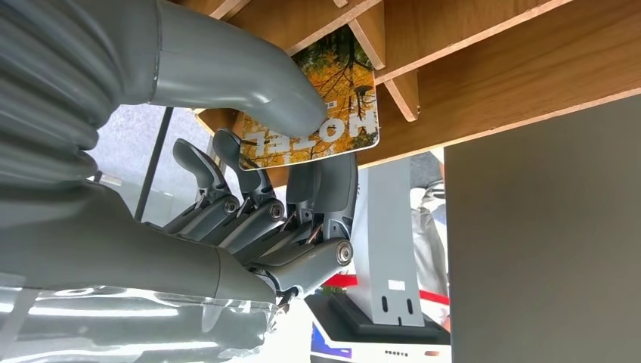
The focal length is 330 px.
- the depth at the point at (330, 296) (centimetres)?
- 118.0 centimetres
